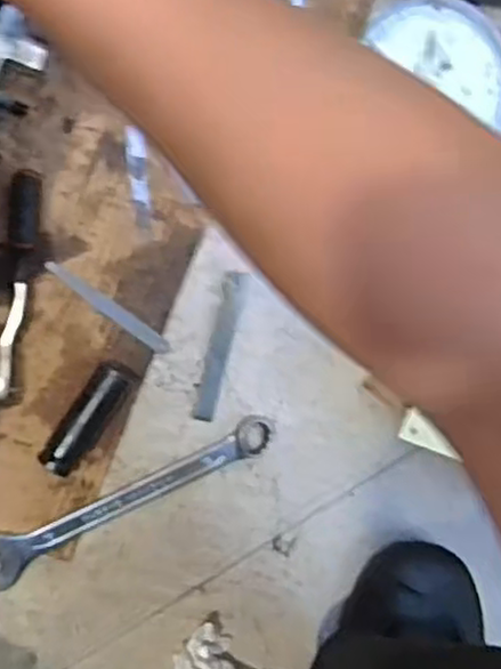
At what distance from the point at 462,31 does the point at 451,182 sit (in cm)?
40.9

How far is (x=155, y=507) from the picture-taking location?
560 millimetres

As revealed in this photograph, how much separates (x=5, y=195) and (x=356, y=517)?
1.100 ft

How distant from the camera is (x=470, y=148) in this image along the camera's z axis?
0.708 ft

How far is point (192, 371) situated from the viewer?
0.557m

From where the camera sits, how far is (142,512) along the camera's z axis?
557 mm

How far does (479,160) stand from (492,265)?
0.028 metres

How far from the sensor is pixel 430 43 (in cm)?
56.9

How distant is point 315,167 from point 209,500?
391 millimetres

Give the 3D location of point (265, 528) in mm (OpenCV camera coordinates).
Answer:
(9, 138, 586)

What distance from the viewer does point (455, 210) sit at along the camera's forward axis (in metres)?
0.210

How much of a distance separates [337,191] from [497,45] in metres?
0.417

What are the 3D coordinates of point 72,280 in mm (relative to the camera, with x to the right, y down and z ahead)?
(-119, -36, 527)

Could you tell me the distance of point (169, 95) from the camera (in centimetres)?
24.1

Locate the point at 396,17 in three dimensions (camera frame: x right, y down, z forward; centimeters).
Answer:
(10.0, -22.0, 56.2)

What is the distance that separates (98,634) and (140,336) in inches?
8.34

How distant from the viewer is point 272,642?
591 millimetres

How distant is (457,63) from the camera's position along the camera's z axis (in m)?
0.573

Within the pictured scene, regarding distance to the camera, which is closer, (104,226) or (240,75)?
(240,75)
